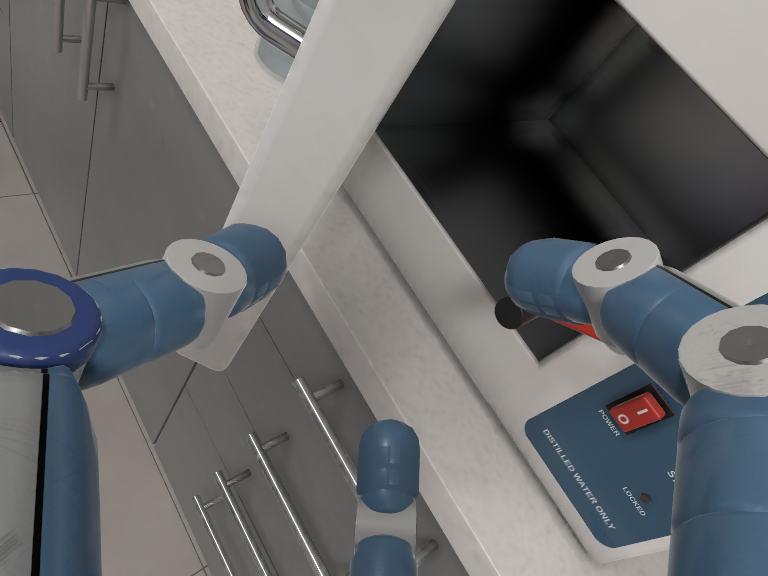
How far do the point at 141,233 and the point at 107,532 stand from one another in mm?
633

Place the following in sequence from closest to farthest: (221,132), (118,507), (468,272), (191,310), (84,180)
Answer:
(191,310) → (468,272) → (221,132) → (84,180) → (118,507)

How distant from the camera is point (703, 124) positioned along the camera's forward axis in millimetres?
512

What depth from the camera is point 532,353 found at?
0.367 metres

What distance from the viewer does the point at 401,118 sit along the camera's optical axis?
1.441ft

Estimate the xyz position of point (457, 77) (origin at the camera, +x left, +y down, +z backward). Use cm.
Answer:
(-6.2, -17.7, -43.3)

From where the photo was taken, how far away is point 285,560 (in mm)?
674

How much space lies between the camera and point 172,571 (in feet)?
3.344

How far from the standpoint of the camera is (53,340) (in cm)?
6.8

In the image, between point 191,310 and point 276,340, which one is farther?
point 276,340

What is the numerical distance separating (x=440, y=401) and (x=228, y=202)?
1.048 ft

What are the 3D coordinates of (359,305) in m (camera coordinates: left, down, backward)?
(0.019, 0.014, -0.407)

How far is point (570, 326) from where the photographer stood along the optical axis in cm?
28.6

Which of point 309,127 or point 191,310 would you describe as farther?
point 309,127

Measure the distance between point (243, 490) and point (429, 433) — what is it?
450 mm

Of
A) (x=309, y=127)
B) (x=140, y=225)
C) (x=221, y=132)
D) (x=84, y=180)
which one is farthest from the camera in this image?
(x=84, y=180)

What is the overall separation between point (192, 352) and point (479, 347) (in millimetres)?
220

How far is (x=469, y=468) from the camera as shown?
0.373 metres

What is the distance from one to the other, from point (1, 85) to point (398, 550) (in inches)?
56.33

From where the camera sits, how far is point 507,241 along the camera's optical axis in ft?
1.413

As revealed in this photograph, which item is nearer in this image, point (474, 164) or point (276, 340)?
point (474, 164)

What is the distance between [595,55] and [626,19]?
0.138 ft

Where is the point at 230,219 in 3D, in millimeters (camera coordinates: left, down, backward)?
(55, -25, -186)
